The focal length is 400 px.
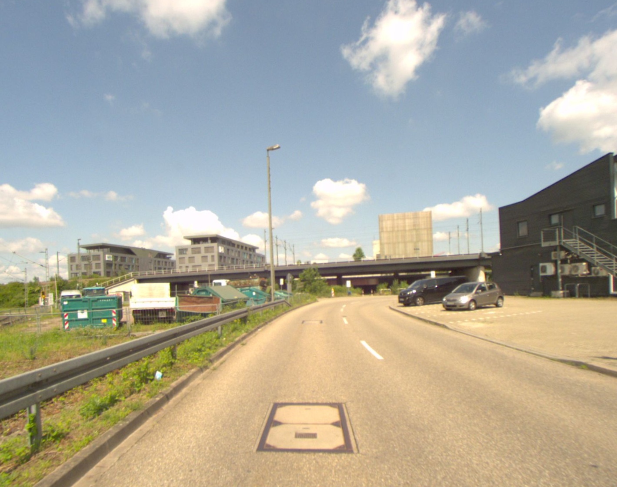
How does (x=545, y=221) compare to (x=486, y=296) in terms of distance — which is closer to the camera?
(x=486, y=296)

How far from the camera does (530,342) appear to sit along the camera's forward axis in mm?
11561

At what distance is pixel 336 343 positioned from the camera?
12188 mm

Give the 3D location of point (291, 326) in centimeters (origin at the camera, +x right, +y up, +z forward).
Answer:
(-88, -397, 1839)

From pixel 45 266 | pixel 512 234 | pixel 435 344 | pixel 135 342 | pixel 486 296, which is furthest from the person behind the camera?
pixel 45 266

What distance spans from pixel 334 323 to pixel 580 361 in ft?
38.5

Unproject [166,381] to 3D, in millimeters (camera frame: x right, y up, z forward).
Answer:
(-2410, -2336, 6312)

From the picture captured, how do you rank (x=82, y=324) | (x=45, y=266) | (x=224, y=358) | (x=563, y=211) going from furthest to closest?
(x=45, y=266) → (x=563, y=211) → (x=82, y=324) → (x=224, y=358)

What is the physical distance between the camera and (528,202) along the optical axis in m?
31.2

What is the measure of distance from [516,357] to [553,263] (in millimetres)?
22093

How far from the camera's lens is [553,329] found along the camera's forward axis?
13.9 metres

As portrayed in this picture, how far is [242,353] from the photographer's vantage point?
10.0m

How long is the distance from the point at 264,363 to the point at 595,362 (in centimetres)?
712

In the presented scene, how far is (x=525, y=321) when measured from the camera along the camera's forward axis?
16.6 meters

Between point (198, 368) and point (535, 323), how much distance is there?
14.0 metres

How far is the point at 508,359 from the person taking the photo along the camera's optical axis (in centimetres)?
933

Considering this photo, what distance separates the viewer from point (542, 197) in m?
30.2

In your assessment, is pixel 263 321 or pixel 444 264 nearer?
pixel 263 321

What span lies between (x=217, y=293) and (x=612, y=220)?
78.2 ft

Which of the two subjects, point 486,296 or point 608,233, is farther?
point 608,233

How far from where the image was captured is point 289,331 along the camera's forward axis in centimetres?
1500

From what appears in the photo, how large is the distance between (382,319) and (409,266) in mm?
60031

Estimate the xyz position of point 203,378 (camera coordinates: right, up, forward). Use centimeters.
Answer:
(-201, -259, 719)
